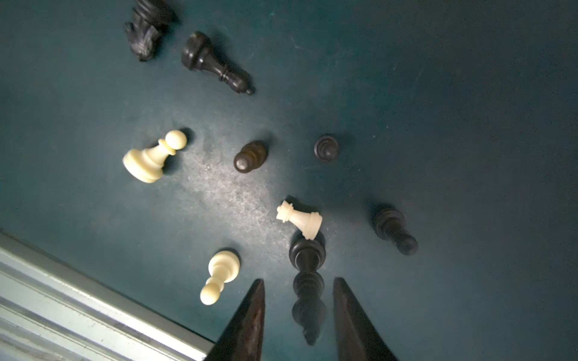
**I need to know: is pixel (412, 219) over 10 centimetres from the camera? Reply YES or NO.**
YES

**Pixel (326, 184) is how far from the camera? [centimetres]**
Pixel (326, 184) sits about 13.9 centimetres away.

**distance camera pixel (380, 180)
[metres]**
Around 0.138 metres.

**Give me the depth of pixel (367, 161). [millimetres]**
Looks like 135 millimetres.

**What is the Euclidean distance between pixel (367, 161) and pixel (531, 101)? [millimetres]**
It's about 106 millimetres.

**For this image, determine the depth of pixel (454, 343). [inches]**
Depth: 6.6 inches.

